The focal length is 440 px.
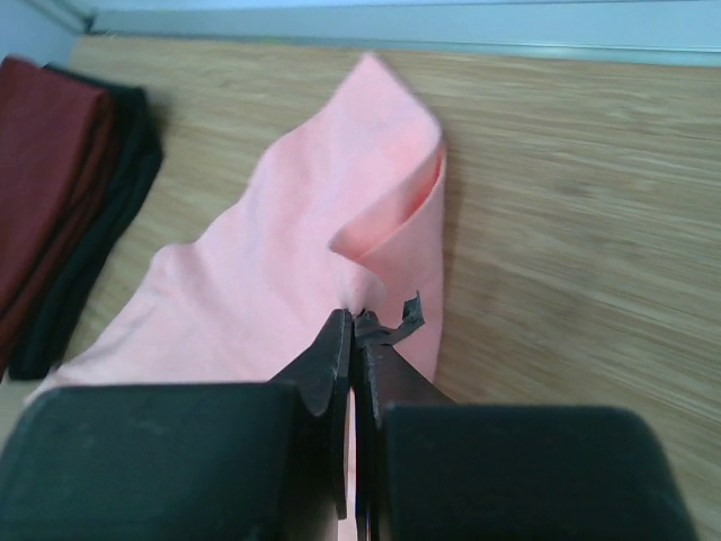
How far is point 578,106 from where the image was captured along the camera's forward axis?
6.61 inches

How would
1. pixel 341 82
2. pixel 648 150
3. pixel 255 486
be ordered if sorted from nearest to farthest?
pixel 255 486
pixel 648 150
pixel 341 82

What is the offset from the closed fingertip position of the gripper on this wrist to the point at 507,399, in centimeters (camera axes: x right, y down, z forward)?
(5.5, 2.8, 0.7)

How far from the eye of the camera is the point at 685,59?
154 mm

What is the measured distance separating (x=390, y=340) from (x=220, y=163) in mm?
204

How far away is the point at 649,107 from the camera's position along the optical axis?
15.5 cm

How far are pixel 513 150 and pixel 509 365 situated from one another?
0.085 meters

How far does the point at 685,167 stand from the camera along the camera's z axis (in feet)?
0.477

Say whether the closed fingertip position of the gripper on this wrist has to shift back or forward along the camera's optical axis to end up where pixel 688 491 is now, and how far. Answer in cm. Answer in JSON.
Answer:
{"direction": "back", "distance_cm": 2.3}

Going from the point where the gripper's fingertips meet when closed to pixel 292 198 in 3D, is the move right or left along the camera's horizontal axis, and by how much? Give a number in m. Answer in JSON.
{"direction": "left", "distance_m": 0.034}

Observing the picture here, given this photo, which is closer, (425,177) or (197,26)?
(425,177)

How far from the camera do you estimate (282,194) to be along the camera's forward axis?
23.3cm

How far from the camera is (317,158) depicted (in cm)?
22.7

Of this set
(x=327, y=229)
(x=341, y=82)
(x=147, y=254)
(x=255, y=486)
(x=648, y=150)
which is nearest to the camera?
(x=255, y=486)

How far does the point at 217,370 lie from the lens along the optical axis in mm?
232

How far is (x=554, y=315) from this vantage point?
15.5 centimetres

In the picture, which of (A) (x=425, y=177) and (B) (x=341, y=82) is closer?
(A) (x=425, y=177)

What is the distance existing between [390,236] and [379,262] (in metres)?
0.012

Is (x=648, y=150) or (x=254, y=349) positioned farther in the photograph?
(x=254, y=349)

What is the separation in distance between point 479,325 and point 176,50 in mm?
319

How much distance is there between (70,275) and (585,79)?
324mm

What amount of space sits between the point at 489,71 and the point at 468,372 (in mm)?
129

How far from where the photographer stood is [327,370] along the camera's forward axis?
0.093 metres

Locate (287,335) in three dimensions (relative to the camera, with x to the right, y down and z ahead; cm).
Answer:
(-3.6, 3.2, 21.4)

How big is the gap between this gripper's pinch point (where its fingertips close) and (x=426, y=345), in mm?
35

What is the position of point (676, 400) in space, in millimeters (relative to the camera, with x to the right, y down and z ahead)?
(95, 40, 132)

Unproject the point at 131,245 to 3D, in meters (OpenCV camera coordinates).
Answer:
(-0.161, -0.017, 0.306)
